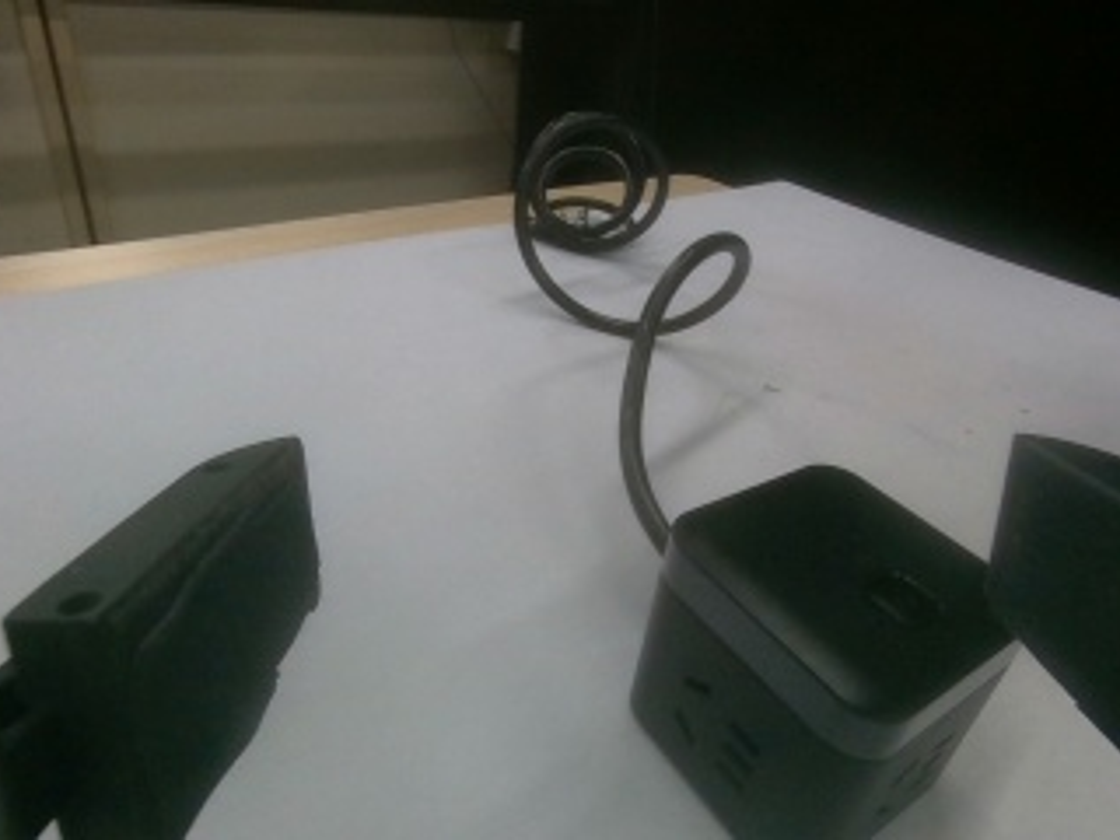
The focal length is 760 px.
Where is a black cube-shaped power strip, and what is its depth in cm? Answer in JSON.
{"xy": [827, 656], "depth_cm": 13.5}
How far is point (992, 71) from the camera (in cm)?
79.8
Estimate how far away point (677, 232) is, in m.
0.501
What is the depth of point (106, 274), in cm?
39.6
